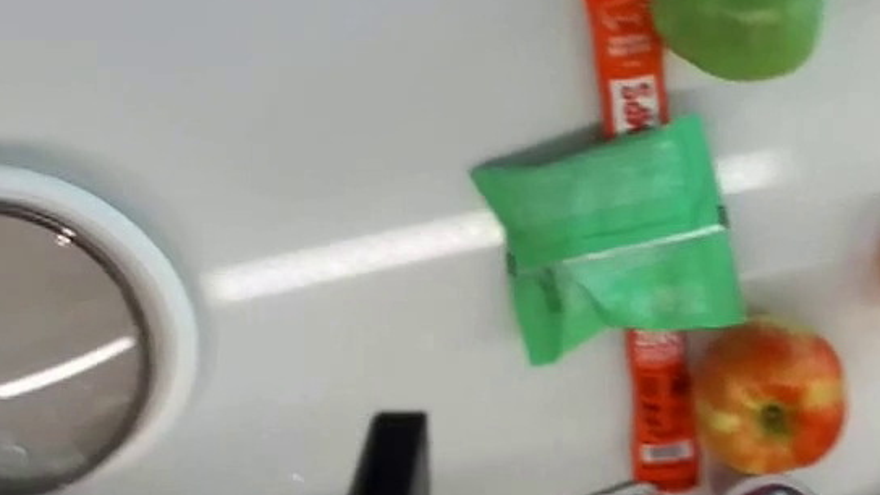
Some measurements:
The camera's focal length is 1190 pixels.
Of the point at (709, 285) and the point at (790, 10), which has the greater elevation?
point at (790, 10)
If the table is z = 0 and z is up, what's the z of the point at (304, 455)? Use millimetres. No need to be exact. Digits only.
0
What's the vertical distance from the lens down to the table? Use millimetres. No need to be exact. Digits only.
501
